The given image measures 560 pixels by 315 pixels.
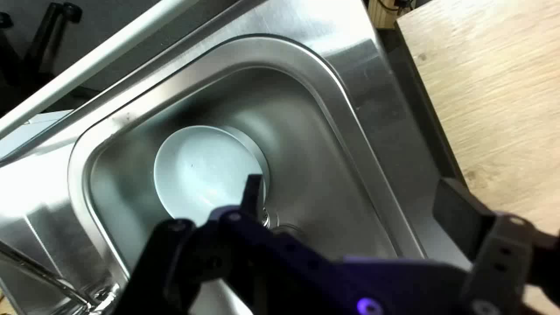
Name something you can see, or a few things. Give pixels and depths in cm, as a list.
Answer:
- wooden tabletop (503,110): 28.7 cm
- sink (262,52): 32.9 cm
- pale bowl (205,170): 54.5 cm

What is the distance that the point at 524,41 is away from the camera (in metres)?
0.27

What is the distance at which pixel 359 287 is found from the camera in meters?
0.07

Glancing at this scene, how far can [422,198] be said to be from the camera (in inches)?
13.03

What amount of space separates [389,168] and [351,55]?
120 mm

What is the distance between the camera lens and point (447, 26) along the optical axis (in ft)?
0.92

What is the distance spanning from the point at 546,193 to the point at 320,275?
0.32 m

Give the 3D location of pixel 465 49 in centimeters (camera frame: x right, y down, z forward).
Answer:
(16.1, -9.6, 28.3)

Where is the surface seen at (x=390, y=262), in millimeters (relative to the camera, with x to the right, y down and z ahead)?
(33, 31, 97)

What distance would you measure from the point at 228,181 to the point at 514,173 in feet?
1.29

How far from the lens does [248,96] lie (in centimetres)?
49.3

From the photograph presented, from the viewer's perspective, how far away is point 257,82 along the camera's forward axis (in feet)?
1.56

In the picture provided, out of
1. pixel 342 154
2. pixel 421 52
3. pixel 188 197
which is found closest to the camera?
pixel 421 52

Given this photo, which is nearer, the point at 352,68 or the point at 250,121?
the point at 352,68

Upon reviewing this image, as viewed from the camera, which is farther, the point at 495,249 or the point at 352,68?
the point at 352,68

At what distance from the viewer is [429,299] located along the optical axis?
0.08 m

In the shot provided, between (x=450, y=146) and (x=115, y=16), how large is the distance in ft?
4.56

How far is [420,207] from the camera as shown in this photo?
0.33m
